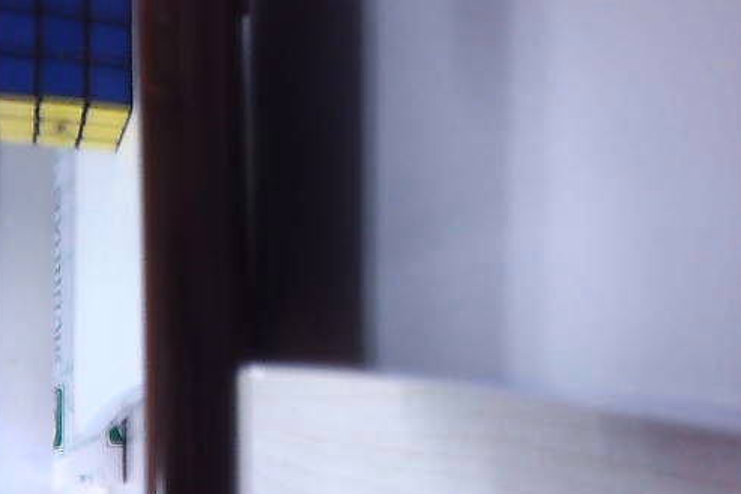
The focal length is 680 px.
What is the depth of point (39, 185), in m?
0.806
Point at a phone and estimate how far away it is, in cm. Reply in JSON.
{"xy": [191, 316], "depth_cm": 7.1}
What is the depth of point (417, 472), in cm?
17.6
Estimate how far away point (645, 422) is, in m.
0.116
